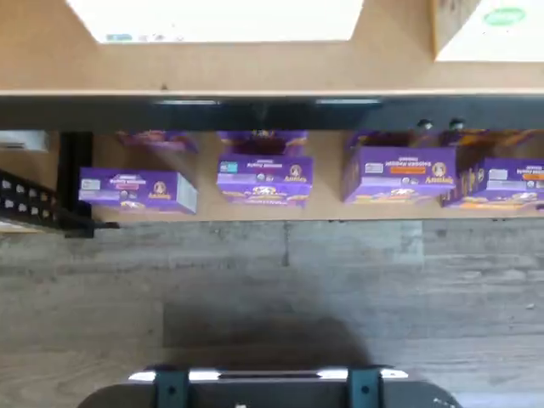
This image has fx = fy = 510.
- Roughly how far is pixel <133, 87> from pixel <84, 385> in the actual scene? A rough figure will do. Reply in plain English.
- The straight-line distance between pixel <133, 87> and pixel <84, 385> is 87 cm.
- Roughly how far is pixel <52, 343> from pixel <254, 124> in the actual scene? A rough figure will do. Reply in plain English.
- The real-world distance between pixel <52, 343> and pixel <254, 124> is approximately 85 cm.
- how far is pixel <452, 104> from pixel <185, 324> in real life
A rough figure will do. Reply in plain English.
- Measured in 3D, the distance from pixel <185, 324> to pixel <452, 104> is 81 cm.
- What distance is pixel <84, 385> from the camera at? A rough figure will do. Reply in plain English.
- Pixel <84, 385> sits 100 cm from the camera.
